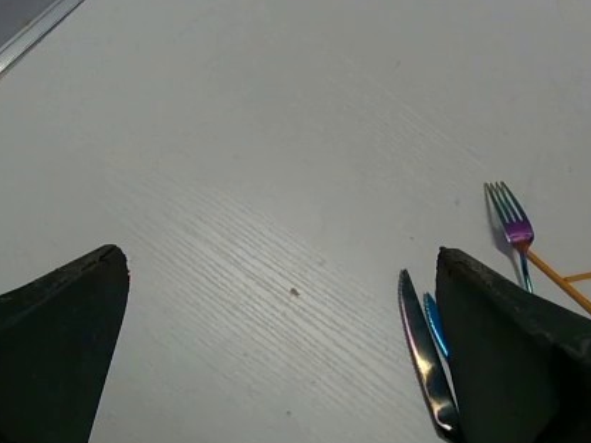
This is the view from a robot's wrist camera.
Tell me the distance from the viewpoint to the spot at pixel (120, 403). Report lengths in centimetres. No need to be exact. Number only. 35
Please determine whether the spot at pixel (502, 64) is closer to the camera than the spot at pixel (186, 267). No
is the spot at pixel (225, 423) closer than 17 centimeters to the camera No
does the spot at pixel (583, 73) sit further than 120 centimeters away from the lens No
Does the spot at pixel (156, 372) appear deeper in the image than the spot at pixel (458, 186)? No
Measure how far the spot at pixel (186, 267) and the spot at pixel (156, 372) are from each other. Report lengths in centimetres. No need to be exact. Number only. 7
